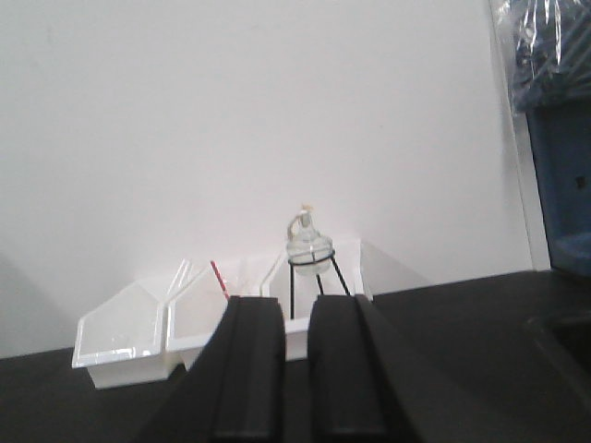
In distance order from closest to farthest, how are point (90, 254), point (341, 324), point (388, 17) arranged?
point (341, 324)
point (388, 17)
point (90, 254)

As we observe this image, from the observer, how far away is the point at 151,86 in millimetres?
873

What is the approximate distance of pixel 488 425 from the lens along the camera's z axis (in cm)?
6.7

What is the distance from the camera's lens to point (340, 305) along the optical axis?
0.110m

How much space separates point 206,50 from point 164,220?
33.8cm

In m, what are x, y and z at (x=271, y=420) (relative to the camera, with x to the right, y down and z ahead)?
(-0.004, 0.033, 0.072)

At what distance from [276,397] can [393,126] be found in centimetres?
80.2

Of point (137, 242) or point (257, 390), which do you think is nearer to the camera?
point (257, 390)

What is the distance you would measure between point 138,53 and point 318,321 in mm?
877

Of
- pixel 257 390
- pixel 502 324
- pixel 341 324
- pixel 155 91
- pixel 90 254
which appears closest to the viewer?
pixel 257 390

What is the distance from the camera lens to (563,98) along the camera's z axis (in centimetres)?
73.3

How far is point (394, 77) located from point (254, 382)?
2.655 ft

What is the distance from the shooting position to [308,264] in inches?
28.70

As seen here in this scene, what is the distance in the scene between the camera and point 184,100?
0.871 m

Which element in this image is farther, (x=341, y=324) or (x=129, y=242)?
(x=129, y=242)

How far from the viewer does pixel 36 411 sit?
2.320ft

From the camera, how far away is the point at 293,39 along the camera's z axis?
2.724ft

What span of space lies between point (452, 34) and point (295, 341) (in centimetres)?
58.2

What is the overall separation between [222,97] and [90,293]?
0.497 meters

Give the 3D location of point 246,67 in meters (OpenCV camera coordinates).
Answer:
(-0.092, -0.259, 0.848)

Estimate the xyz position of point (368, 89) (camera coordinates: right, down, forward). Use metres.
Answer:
(0.132, -0.216, 0.831)

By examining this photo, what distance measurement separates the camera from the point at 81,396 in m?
0.721

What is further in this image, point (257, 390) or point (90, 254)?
point (90, 254)
